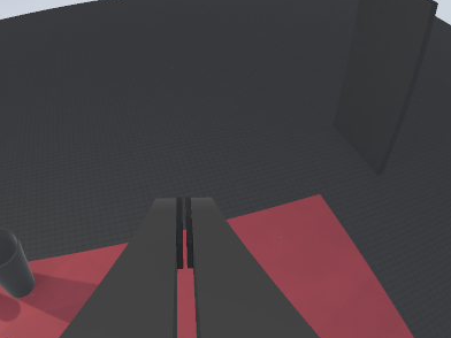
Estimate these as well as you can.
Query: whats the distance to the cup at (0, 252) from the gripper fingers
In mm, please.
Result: 446mm
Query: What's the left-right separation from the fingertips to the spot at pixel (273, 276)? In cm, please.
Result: 12.8cm right
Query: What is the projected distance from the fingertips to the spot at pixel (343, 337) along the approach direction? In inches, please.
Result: 8.1in
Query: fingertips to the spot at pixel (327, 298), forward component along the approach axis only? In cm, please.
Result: 26.3cm
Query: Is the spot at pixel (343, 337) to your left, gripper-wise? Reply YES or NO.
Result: NO
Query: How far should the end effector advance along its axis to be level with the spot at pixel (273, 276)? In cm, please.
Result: 30.4cm
